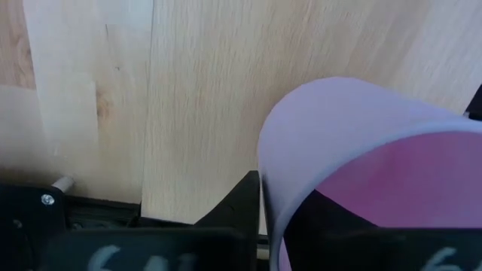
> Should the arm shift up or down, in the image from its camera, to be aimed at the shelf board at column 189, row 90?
up
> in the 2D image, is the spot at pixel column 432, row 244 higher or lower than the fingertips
lower
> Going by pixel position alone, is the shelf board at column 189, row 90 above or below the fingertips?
above
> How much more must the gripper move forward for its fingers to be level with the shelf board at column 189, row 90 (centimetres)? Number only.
5.4
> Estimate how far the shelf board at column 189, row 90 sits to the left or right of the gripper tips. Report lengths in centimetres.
4.4 to the left
